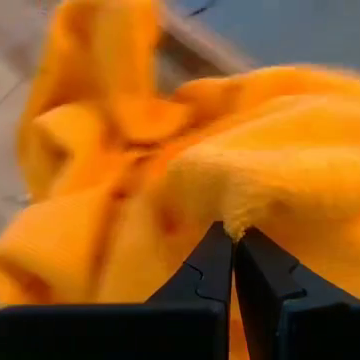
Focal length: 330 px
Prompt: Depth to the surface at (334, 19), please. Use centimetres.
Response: The depth is 119.0 centimetres.

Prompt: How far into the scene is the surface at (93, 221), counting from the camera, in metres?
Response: Around 0.152 metres.

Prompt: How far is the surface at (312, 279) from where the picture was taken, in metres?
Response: That's 0.065 metres.

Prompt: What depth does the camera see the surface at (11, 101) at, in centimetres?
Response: Maybe 28.5 centimetres.

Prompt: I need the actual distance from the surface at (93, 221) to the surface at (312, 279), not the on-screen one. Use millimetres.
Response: The distance is about 109 millimetres.

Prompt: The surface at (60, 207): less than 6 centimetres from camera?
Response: no

